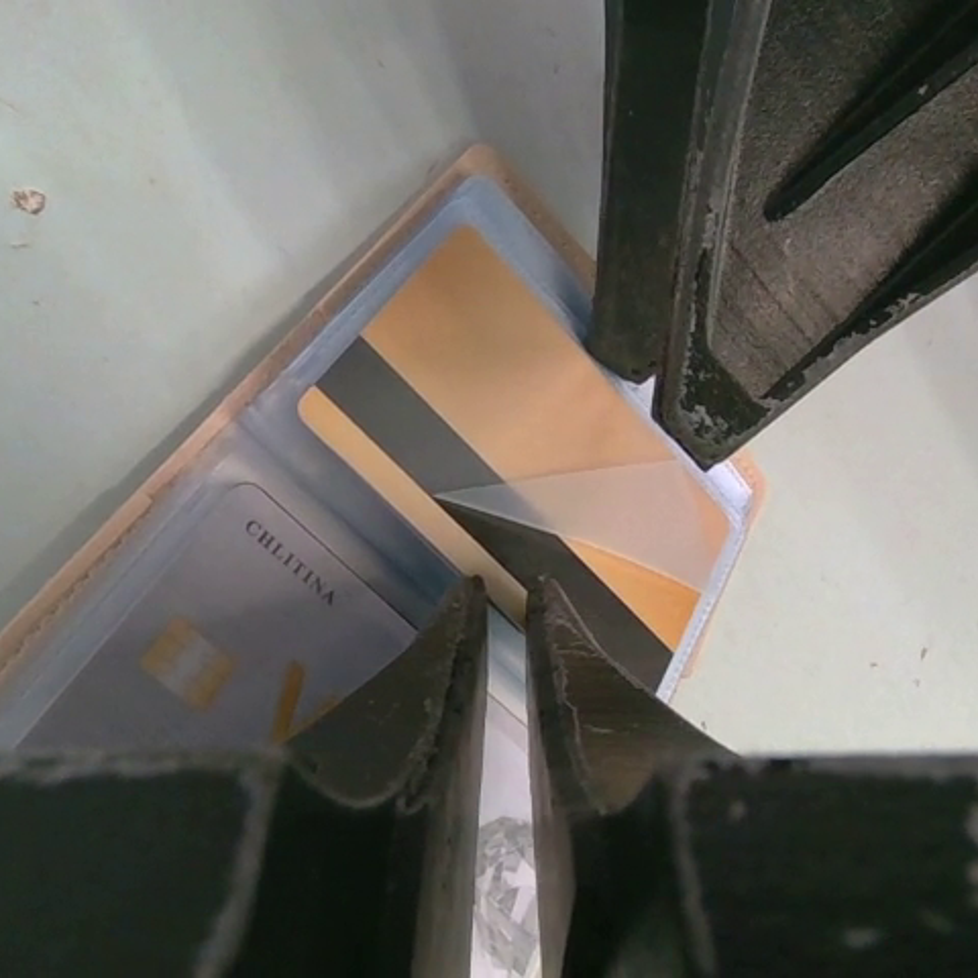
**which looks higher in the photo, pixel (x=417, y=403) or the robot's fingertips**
pixel (x=417, y=403)

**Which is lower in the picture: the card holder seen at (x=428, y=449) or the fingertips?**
the fingertips

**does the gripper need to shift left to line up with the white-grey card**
yes

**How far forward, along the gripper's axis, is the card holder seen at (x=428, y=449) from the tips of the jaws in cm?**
2.1 cm

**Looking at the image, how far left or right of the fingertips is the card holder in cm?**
left 1.3 cm

